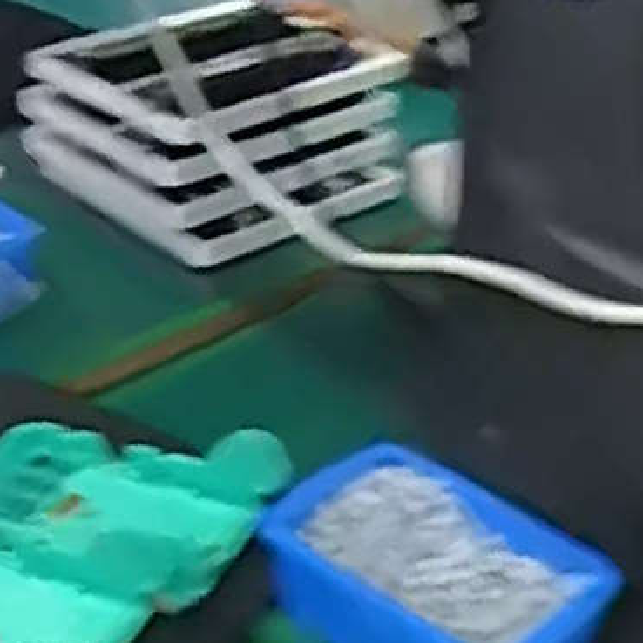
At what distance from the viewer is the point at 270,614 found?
629 millimetres

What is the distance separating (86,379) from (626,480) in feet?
1.33

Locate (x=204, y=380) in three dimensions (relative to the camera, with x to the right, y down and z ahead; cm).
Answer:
(-7.5, 3.8, 83.9)

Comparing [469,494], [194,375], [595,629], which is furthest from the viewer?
[194,375]

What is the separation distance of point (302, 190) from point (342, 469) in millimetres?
395

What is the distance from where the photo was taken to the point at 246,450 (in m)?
0.67

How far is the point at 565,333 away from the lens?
56.9 centimetres

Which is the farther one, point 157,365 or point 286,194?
point 286,194

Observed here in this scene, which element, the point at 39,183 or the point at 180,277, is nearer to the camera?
the point at 180,277

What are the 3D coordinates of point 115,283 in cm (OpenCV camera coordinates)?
(-14.5, -2.7, 91.4)

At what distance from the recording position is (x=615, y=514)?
0.59 meters

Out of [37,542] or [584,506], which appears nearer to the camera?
[584,506]

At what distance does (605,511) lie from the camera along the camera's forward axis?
59.9 centimetres

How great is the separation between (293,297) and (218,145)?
128 millimetres

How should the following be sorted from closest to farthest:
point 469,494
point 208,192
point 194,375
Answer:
point 469,494 < point 194,375 < point 208,192

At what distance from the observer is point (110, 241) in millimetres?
928

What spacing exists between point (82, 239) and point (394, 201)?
0.848 feet

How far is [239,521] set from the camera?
66.4cm

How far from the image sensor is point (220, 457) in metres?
0.67

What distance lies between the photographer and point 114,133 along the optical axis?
1000 millimetres

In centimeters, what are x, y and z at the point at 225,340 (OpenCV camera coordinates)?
(-6.4, 1.3, 87.3)

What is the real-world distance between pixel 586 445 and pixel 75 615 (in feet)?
0.83

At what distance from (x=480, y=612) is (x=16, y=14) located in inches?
47.75
